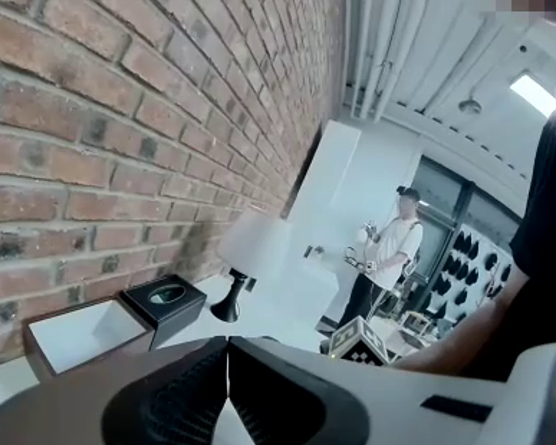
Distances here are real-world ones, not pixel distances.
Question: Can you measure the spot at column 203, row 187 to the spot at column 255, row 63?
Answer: 0.373 meters

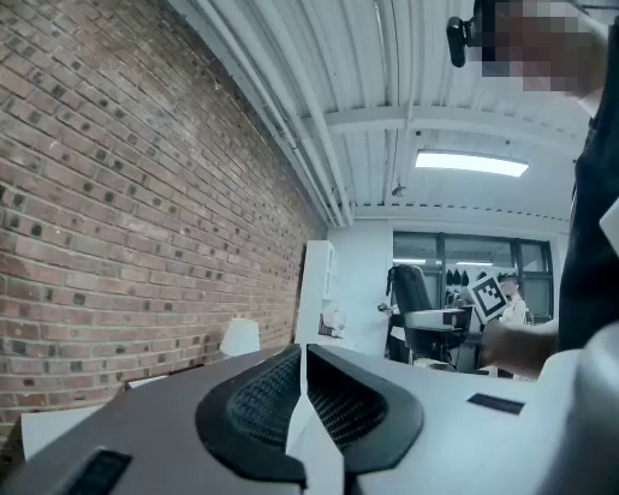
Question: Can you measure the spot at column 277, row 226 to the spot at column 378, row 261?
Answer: 1.967 meters

